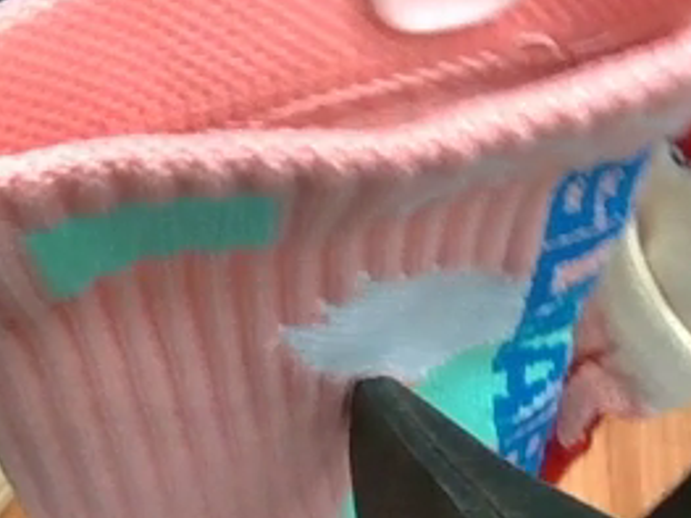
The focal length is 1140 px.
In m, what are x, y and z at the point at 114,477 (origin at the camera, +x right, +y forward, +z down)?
(-0.028, 0.136, 0.027)

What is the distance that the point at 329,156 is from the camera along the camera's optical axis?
10.5 cm

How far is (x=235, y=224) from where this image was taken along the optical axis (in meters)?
0.109

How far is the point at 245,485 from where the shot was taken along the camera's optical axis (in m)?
0.143

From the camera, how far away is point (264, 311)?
0.393ft

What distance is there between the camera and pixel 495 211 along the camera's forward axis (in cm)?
12.2

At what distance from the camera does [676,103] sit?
0.399ft

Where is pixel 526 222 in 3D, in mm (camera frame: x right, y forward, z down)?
(18, 126, -4)

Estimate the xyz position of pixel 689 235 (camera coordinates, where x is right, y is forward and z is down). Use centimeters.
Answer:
(5.0, 18.1, -0.4)

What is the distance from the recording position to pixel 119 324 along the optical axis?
0.383ft

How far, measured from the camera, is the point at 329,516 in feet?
0.504

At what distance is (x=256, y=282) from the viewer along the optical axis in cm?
11.6
